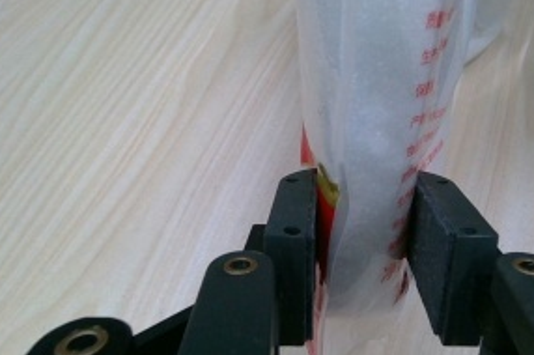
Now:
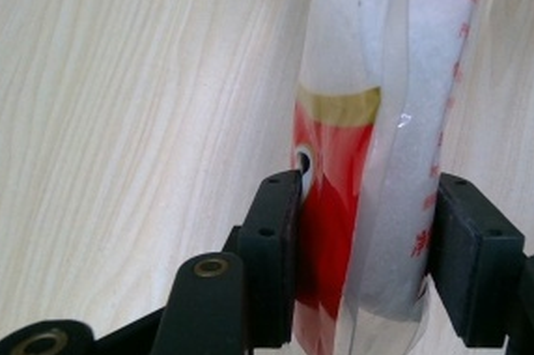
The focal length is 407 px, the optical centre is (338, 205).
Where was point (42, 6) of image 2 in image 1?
[60, 26]
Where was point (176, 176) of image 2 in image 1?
[155, 197]
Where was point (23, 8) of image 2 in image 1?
[41, 27]
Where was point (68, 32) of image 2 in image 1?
[78, 50]
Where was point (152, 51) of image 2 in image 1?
[160, 72]
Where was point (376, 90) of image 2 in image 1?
moved
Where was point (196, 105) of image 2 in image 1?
[196, 126]
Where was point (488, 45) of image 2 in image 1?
[521, 95]
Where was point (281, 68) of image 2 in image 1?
[294, 98]
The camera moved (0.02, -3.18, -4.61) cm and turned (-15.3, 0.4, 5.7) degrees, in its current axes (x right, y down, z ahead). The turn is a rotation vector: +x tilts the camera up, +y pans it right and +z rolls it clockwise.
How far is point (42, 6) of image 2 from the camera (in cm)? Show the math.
Same point in image 1: (60, 26)
Lens distortion: small
Without the rotation = (60, 26) rotated by (15.3, -0.4, -5.7) degrees = (-16, -90)
Disparity in y = -90 - 6 = -96 px
Pixels from centre = -90 - 205 = -295 px
Depth = (focal length * move down - pixels from centre * move ahead) / disparity = (407 * (-3.18) - (-295) * (-4.61)) / (-96) = (-1294.26 - 1359.95) / (-96) = -2654.21 / (-96) = 27.6 cm
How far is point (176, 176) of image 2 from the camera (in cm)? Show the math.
Same point in image 1: (155, 197)
Lens distortion: small
Without the rotation = (155, 197) rotated by (15.3, -0.4, -5.7) degrees = (139, 105)
Disparity in y = 105 - 176 = -71 px
Pixels from centre = 105 - 205 = -100 px
Depth = (focal length * move down - pixels from centre * move ahead) / disparity = (407 * (-3.18) - (-100) * (-4.61)) / (-71) = (-1294.26 - 461) / (-71) = -1755.26 / (-71) = 24.7 cm
